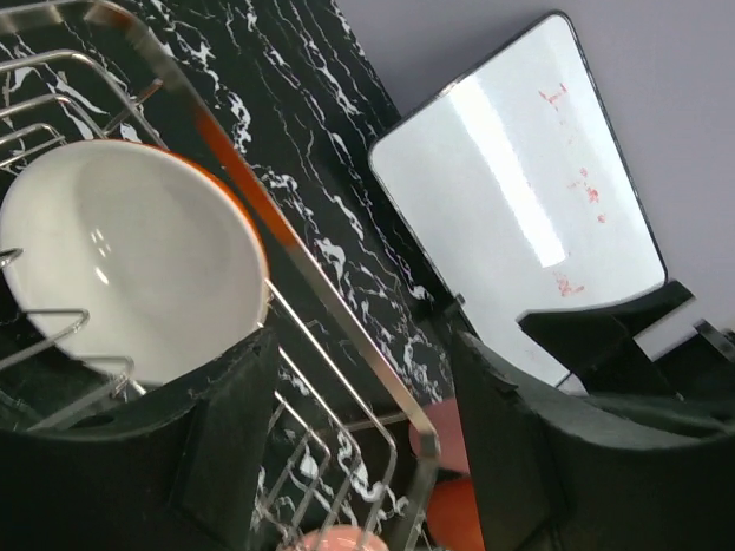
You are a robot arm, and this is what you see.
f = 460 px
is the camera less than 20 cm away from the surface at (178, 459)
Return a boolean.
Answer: true
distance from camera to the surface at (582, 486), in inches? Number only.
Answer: 2.4
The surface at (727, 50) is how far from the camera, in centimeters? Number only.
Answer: 48.5
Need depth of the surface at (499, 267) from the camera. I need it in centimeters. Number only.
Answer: 55.8
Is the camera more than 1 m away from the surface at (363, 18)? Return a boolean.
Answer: false
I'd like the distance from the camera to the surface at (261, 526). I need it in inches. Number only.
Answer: 12.3
